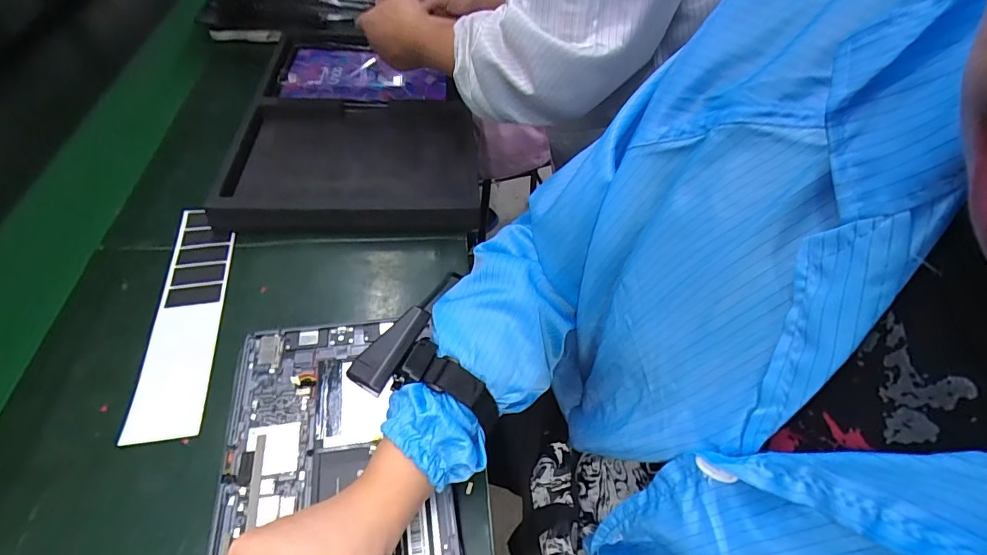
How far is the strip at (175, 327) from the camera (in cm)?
44.8
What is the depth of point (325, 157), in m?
0.564
